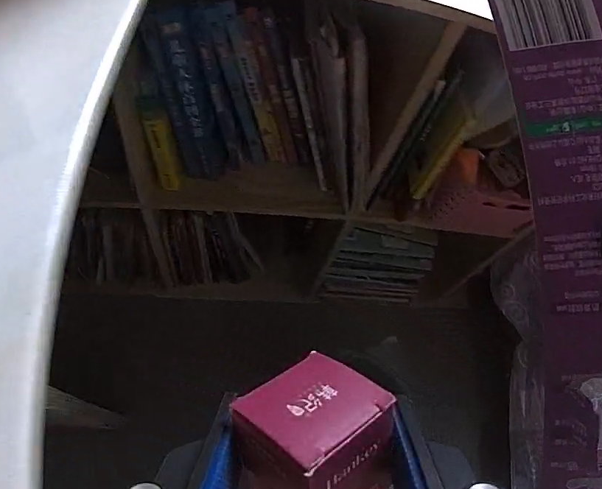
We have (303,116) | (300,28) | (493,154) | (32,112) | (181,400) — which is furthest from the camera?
(181,400)

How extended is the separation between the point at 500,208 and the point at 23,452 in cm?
62.1

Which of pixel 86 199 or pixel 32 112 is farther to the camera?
pixel 86 199

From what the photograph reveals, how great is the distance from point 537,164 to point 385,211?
524 millimetres

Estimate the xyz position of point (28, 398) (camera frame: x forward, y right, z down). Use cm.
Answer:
(13.9, -10.1, 5.3)

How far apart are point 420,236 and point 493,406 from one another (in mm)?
462

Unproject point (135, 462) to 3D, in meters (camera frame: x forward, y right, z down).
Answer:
(0.764, -0.326, 0.412)

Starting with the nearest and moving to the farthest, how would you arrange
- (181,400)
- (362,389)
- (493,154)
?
(362,389), (493,154), (181,400)

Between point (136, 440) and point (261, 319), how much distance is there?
0.36m

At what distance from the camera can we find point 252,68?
49.4 cm

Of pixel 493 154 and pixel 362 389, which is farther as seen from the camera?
pixel 493 154

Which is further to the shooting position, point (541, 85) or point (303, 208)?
point (303, 208)

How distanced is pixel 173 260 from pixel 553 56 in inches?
29.98

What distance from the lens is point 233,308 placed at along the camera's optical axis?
94.2 centimetres

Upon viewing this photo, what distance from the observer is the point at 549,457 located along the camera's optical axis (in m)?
0.15

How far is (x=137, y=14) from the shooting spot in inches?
9.67

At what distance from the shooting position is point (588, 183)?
0.13 metres

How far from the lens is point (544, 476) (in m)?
0.15

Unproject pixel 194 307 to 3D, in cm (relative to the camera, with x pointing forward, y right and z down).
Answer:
(92.8, -22.2, 12.8)

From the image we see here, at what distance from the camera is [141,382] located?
0.84 meters

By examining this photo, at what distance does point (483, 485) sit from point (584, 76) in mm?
128

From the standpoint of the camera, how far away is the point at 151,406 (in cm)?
82.2

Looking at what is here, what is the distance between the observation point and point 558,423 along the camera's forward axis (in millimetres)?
147
